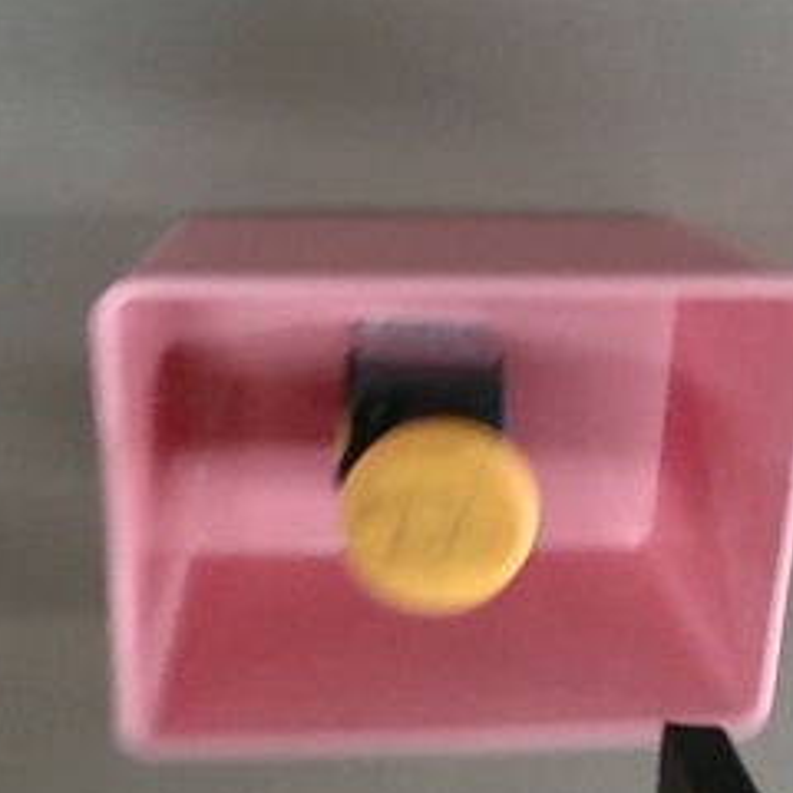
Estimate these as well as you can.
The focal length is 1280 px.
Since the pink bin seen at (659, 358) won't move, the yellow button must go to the right in the image to meet it.
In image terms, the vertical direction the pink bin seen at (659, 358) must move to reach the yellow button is down.
